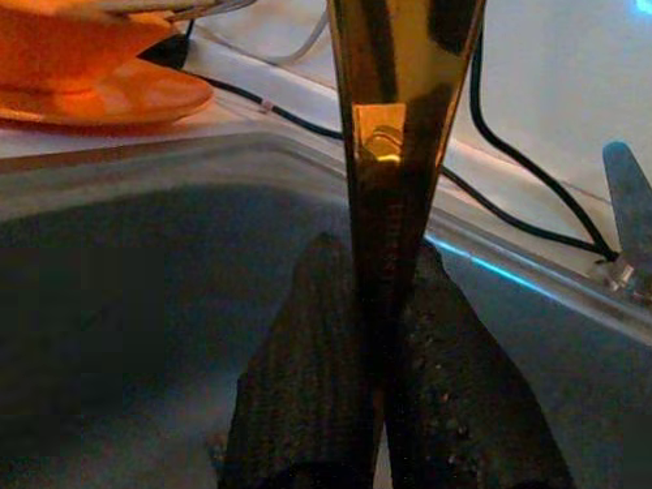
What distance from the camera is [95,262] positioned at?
0.245m

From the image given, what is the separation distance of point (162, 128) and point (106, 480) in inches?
8.10

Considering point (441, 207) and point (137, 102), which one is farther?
point (441, 207)

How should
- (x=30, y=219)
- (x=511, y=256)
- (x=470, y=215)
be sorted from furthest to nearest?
(x=470, y=215), (x=511, y=256), (x=30, y=219)

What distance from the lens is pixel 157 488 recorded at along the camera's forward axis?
0.310 metres

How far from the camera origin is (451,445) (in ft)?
0.195

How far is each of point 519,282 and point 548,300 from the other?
0.059ft

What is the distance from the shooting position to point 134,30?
27.5 cm

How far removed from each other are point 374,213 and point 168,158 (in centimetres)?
24.4

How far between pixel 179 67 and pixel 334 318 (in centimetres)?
45.3

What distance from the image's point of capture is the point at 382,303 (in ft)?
0.251

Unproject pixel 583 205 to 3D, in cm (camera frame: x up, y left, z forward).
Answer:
(2.7, -17.5, 35.4)

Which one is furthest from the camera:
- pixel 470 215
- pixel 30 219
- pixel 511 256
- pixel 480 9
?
pixel 470 215

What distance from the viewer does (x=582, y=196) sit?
1.170 ft

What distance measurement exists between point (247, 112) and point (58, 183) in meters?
0.196

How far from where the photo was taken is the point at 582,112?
1.145ft

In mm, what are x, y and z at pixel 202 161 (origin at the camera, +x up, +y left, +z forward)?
(49, 72, 304)

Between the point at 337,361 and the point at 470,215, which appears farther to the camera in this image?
the point at 470,215

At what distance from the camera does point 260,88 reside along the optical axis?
1.458 ft

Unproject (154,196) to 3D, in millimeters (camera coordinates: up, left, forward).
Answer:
(24, 86, 262)

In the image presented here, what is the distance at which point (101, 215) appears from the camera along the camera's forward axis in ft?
0.784

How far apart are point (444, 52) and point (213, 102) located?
1.180ft

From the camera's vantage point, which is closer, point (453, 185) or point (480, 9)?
point (480, 9)
